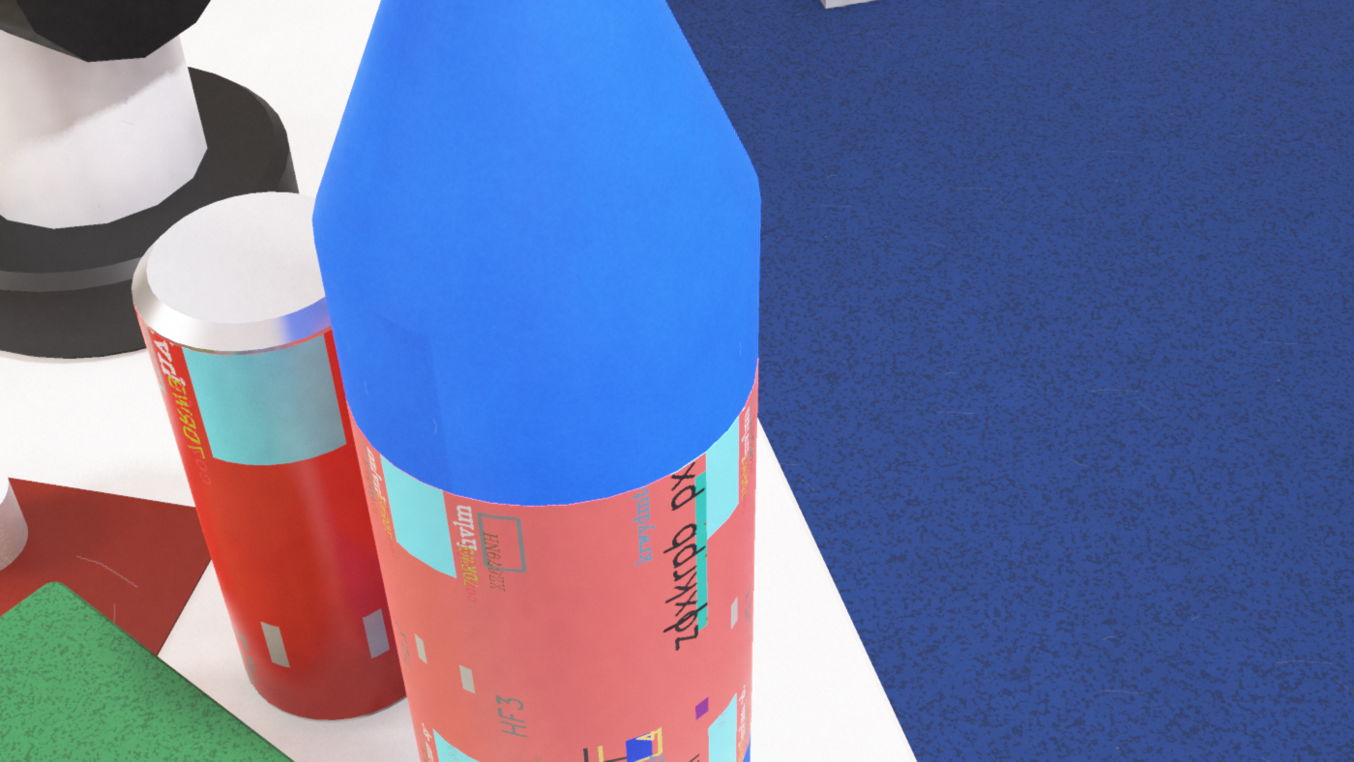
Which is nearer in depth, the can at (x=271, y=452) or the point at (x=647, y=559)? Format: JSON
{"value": "point at (x=647, y=559)"}
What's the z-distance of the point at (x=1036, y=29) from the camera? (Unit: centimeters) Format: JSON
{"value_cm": 234.1}
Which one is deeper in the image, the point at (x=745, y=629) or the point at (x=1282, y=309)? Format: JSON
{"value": "point at (x=1282, y=309)"}
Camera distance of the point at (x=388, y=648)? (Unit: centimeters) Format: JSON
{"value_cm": 42.2}
